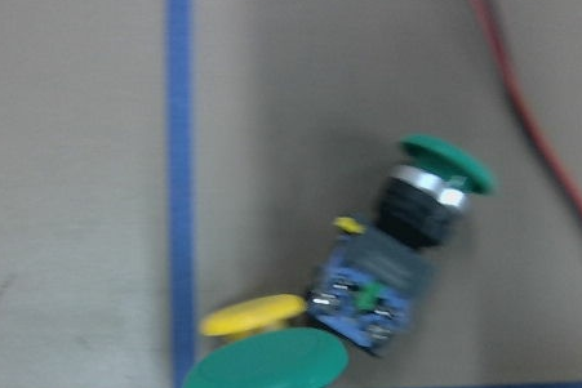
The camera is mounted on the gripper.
(1) What's the grasp width for the green cap near (434,156)? Measure in cm.
Solution: around 1.2 cm
(2) What's the camera's distance to the green cap near (434,156)? Measure in cm.
Solution: around 21.3 cm
(3) From where this photo was taken, how far away is the green button near (271,370)? Measure in cm.
Solution: around 14.2 cm
